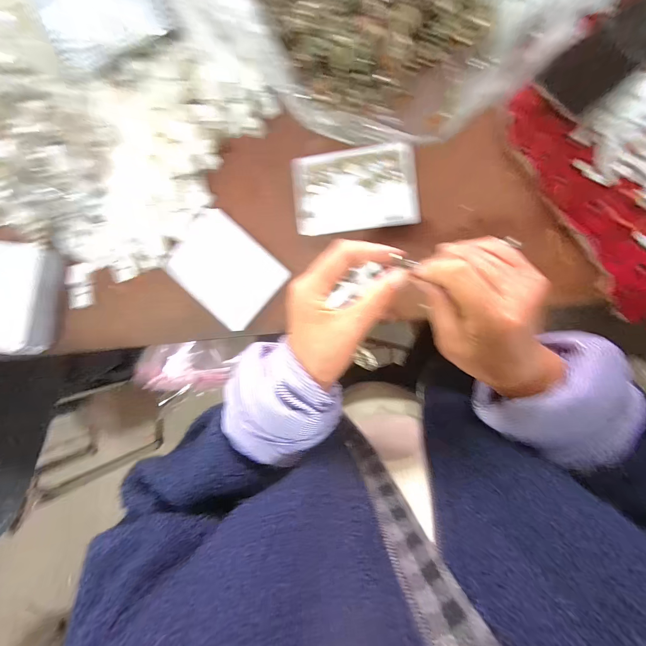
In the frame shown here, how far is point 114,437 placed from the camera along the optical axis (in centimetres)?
129.3

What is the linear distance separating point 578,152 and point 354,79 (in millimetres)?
260

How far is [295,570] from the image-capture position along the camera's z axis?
183 millimetres

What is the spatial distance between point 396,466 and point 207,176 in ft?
1.302

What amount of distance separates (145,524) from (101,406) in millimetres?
1225

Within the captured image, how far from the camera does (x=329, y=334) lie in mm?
234

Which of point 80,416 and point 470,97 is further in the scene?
point 80,416

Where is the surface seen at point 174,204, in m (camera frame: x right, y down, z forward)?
(-0.183, -0.147, 0.367)

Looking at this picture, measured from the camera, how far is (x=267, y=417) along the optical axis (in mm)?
245

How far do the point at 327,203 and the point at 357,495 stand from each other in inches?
12.12

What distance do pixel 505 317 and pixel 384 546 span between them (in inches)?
6.97

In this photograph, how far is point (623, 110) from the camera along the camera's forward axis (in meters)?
0.317

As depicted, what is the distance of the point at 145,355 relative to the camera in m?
0.806

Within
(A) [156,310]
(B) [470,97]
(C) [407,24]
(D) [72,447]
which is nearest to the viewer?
(C) [407,24]

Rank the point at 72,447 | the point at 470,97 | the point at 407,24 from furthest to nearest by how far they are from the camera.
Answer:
the point at 72,447
the point at 470,97
the point at 407,24

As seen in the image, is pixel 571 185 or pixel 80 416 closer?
pixel 571 185

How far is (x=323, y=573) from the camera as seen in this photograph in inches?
7.21

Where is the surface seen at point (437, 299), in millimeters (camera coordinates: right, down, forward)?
(88, -18, 228)

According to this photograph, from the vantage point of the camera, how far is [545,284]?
22.0 centimetres

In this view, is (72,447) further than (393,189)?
Yes

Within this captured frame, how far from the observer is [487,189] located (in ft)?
1.110

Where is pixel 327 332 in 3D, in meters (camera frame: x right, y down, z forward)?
(0.003, 0.007, 0.233)

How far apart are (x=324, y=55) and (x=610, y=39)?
365 mm
